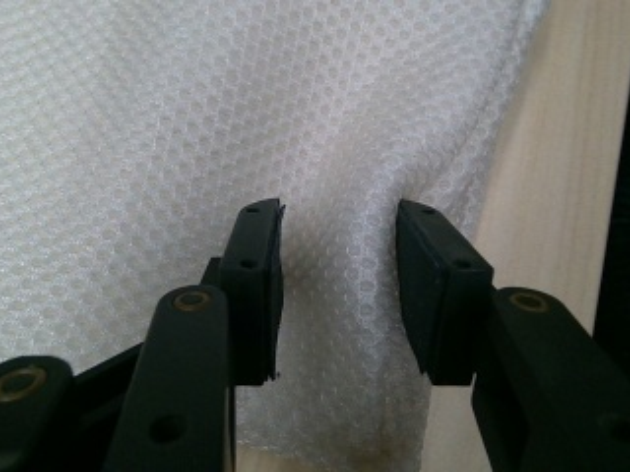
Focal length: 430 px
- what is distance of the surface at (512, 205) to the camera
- 4.8 inches
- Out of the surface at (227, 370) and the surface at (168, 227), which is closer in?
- the surface at (227, 370)
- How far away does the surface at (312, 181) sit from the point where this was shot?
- 4.4 inches
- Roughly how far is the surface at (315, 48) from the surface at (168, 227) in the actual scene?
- 2.6 inches
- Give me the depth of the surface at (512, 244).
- 4.8 inches
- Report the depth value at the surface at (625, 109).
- 5.0 inches
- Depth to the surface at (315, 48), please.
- 4.9 inches
